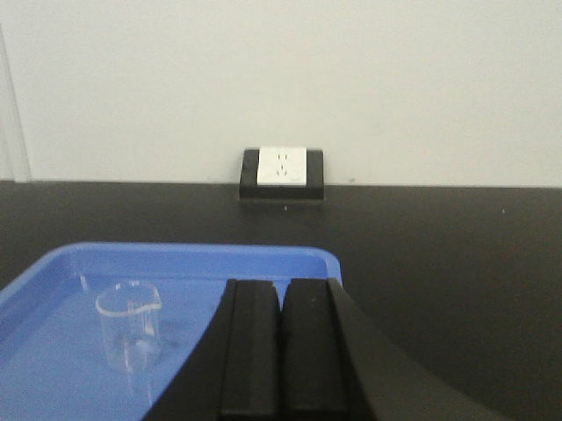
Estimate the camera's range to the black counter @ (439, 254). I need it in centimeters.
Answer:
The depth is 55.9 cm.
So how far away from us is the blue tray @ (290, 256) in this picture in centimeters?
Answer:
About 49.3 cm.
i need the depth for the white socket @ (281, 166)
I need it in centimeters.
Answer:
76.8 cm from the camera.
In this photo, does the spot at (464, 245) lie less than 40 cm from the point the shot was taken from?
Answer:
No
Of the two, the spot at (109, 398) and the spot at (247, 71), which one is farther back?
Answer:
That's the spot at (247, 71).
Find the distance between the pale wall @ (281, 71) and the camera. I need it in centimeters.
Answer:
Estimated at 75.4 cm.
